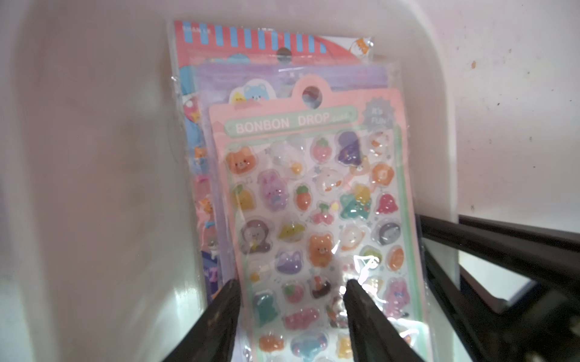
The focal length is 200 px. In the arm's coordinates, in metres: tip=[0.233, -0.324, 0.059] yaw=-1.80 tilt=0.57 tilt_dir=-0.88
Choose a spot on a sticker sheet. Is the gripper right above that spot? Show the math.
Sticker sheet: pixel (314, 204)
Spot straight below the gripper: (286, 285)
Gap right in the image ≈ 0.015 m
Gap up in the image ≈ 0.038 m
Image right, in the arm's axes = (cos(yaw), sin(yaw)) = (cos(-1.80), sin(-1.80)) = (-0.227, -0.974)
Image up, in the arm's axes = (-sin(yaw), cos(yaw)) = (0.974, -0.227)
Move = gap right · image right + gap up · image up = 0.015 · (-0.227, -0.974) + 0.038 · (0.974, -0.227) = (0.034, -0.023) m
Target = tip + move = (0.233, -0.324) + (0.034, -0.023) = (0.267, -0.347) m
Length of the move = √(0.034² + (-0.023)²) = 0.041 m
Lined up (within 0.02 m)? 0.041 ≥ 0.02, so no
